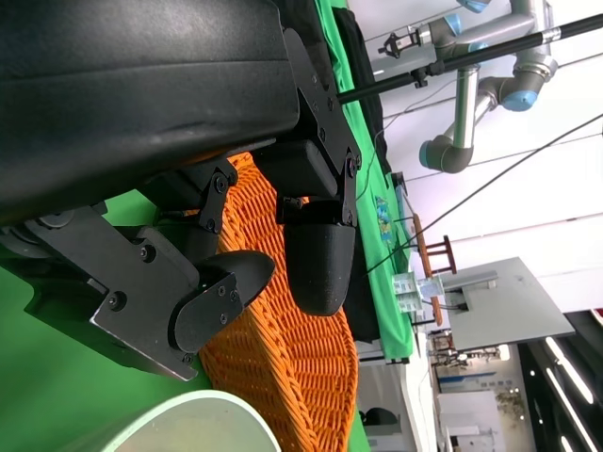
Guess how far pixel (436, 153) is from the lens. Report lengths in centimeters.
147.9 centimeters

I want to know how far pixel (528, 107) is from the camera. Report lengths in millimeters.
1478 millimeters

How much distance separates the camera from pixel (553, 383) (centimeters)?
476.8 centimeters

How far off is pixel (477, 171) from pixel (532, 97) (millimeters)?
553 millimeters

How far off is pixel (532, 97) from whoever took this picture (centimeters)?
144.5 centimeters

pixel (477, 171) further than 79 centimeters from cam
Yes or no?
yes

